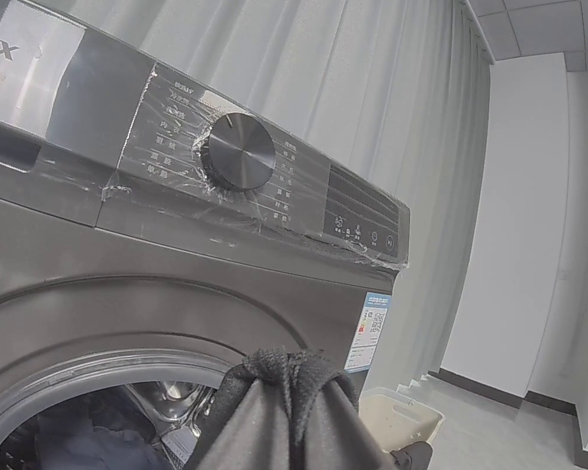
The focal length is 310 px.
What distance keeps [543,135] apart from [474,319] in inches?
63.56

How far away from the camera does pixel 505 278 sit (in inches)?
81.63

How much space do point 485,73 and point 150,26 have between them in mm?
2851

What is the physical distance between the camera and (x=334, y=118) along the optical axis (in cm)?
106.1

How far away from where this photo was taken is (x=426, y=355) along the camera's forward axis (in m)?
2.013

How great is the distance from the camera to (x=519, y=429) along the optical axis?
4.802ft

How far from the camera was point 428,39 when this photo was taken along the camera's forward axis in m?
1.482

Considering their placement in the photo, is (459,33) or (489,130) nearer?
(459,33)

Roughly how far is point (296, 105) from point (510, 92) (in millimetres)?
2506

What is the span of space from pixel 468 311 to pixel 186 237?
99.29 inches

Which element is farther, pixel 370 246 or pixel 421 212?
pixel 421 212

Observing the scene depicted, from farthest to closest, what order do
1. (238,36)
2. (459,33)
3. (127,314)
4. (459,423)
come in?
1. (459,33)
2. (459,423)
3. (238,36)
4. (127,314)

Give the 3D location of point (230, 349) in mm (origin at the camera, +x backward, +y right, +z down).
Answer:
(-272, -58, 106)

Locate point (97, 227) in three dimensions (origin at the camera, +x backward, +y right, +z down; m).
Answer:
(-0.175, -0.126, -0.003)

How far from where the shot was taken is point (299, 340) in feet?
1.045

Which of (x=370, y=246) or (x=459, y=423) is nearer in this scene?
(x=370, y=246)

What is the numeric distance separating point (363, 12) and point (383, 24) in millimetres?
149

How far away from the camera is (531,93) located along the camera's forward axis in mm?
2111

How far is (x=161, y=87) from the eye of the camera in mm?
188

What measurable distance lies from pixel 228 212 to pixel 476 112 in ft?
8.519

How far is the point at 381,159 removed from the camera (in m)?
1.274

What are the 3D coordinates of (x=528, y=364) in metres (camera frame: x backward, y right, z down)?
(-1.842, 1.714, 0.992)

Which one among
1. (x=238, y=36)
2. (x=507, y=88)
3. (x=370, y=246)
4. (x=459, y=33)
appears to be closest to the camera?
(x=370, y=246)
